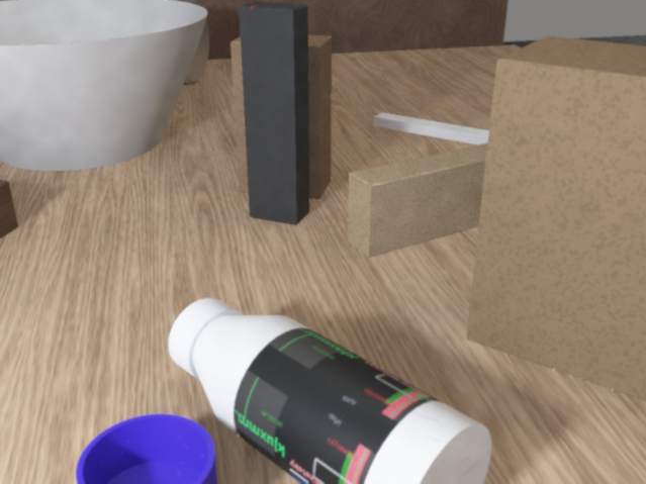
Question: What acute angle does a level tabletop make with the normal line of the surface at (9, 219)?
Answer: 0 deg

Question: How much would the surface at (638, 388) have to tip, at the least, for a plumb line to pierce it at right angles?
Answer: 90 deg

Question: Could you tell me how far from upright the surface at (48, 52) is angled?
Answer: 20 deg

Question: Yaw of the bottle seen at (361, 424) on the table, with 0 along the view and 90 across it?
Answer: 46 deg

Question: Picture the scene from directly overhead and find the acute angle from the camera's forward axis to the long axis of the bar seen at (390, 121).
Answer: 58 deg

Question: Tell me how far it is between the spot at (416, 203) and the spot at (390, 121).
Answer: 21.8 centimeters

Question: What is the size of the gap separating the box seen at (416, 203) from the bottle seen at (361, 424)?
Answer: 11.5 centimeters

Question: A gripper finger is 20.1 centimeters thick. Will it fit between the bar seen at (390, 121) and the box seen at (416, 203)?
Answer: no

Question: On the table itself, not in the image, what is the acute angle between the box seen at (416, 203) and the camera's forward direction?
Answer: 60 deg

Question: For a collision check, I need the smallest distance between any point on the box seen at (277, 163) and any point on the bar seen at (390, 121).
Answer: 18.1 centimeters

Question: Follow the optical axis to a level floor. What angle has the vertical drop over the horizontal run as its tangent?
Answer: 27 deg

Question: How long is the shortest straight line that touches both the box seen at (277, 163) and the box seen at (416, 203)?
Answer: 3.7 centimeters

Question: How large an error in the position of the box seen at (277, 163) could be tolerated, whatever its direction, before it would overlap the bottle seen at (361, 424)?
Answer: 13.9 centimeters

